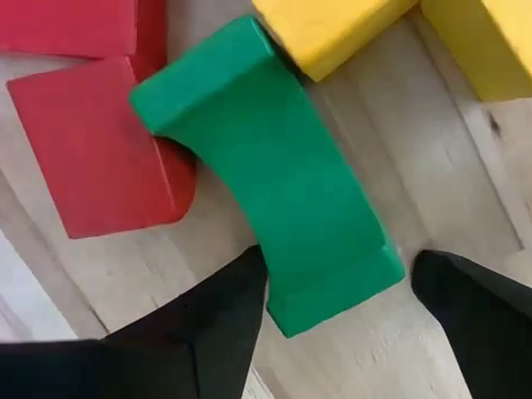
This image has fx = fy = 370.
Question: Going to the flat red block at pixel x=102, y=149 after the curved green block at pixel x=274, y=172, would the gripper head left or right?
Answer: left

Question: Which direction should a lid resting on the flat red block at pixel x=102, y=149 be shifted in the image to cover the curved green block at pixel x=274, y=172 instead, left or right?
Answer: right

